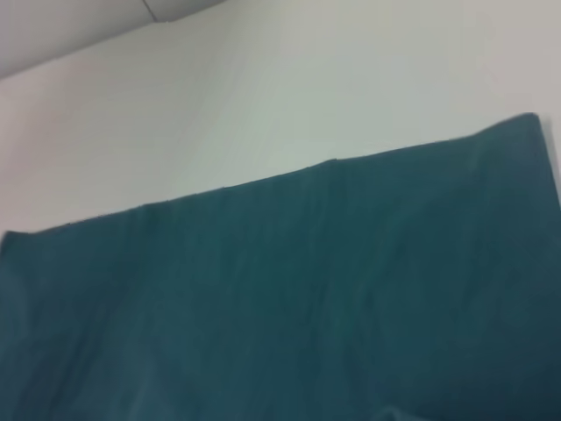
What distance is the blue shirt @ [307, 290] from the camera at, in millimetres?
368

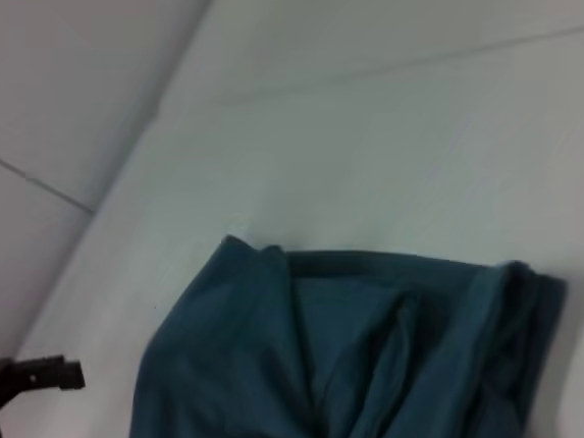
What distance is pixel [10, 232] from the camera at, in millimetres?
853

